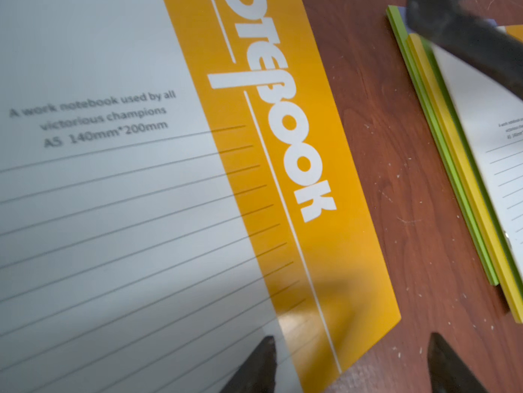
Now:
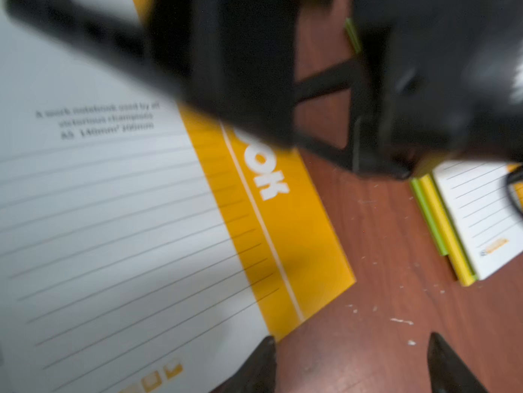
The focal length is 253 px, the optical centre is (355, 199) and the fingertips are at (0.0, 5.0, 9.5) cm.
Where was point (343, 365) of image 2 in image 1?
out of view
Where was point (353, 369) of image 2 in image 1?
out of view
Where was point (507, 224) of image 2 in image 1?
out of view
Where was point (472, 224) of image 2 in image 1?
out of view
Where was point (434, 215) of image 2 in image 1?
[484, 235]
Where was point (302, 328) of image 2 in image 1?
[341, 381]
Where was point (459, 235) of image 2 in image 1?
[513, 261]
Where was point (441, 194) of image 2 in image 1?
[493, 211]
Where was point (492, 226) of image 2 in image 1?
out of view
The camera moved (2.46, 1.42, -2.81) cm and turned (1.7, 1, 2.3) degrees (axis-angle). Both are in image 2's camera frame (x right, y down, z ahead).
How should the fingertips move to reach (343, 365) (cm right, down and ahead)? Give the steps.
Match in image 1: out of view, so can't triangulate
Estimated depth ≈ 14.9 cm
Right of the camera ≈ -0.7 cm
Down from the camera ≈ 9.2 cm
From the fingertips = (right, down, depth) − fingertips = (-0.7, 9.2, 14.9) − (0.0, 5.0, 9.5) = (-0.7, 4.2, 5.4) cm
Between the fingers? no
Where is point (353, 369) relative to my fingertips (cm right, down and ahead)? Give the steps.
Match in image 1: out of view, so can't triangulate
Estimated depth ≈ 15.1 cm
Right of the camera ≈ -0.1 cm
Down from the camera ≈ 9.5 cm
From the fingertips = (right, down, depth) − fingertips = (-0.1, 9.5, 15.1) − (0.0, 5.0, 9.5) = (-0.1, 4.5, 5.6) cm
Between the fingers? no
